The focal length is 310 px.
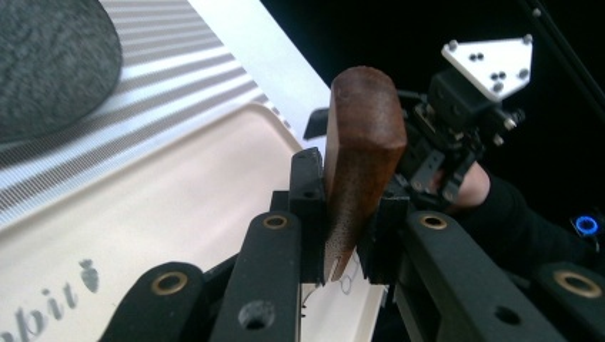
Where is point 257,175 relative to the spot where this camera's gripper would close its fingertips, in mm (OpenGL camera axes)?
(-57, -3, -213)

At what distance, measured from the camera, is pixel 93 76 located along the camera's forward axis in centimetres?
23.4

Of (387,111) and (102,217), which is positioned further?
(102,217)

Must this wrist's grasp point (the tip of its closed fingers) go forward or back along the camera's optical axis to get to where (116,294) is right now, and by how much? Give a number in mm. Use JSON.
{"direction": "forward", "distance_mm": 81}

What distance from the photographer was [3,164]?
188 mm

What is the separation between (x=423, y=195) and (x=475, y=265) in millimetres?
157

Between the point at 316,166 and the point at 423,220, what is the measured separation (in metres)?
0.039

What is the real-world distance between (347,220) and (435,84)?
19.1 centimetres

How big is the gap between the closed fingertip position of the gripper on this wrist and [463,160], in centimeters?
15.8

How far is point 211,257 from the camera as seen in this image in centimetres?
24.7

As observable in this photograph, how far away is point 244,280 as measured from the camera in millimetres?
57

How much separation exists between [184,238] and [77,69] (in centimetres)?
15.2

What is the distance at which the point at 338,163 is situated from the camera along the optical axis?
0.067m

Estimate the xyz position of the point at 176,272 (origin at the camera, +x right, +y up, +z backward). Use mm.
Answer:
(-25, -20, -61)

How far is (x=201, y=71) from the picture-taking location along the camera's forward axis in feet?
1.145

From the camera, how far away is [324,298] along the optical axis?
1.010ft

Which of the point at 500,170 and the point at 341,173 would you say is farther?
the point at 500,170

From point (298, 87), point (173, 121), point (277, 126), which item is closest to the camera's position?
point (173, 121)

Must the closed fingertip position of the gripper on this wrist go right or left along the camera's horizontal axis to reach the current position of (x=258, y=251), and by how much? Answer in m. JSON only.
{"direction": "left", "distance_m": 0.019}

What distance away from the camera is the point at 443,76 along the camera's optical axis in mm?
228

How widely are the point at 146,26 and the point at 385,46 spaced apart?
78.4 cm

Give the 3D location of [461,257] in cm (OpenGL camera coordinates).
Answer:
(3.2, -1.7, -6.2)

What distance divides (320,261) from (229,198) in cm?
21.0

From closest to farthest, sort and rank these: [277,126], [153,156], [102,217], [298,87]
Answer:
[102,217], [153,156], [277,126], [298,87]

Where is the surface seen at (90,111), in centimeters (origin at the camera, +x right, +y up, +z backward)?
(-14.9, 4.2, -21.6)

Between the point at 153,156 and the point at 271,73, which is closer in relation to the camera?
the point at 153,156

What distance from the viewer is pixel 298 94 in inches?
18.33
